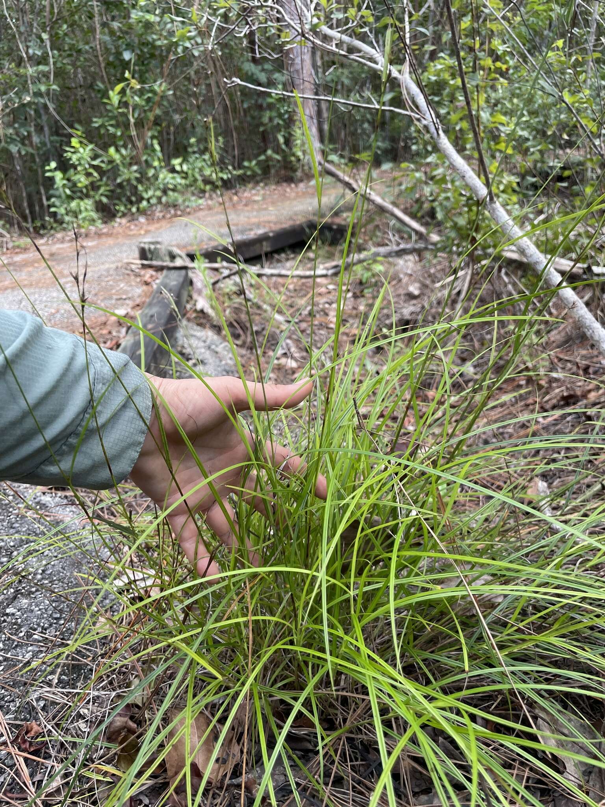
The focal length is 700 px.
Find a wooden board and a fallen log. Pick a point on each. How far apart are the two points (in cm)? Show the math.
Wooden board: at (269, 241), depth ≈ 340.8 cm
Fallen log: at (322, 267), depth ≈ 311.6 cm
Difference across the image ≈ 30.9 cm
Depth difference = 340.8 − 311.6 = 29.2 cm
Distance = √(difference across the image² + depth difference²) = √(30.9² + 29.2²) = 42.5 cm
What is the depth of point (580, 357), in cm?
178.2
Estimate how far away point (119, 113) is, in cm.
489.9
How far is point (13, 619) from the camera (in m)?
1.089
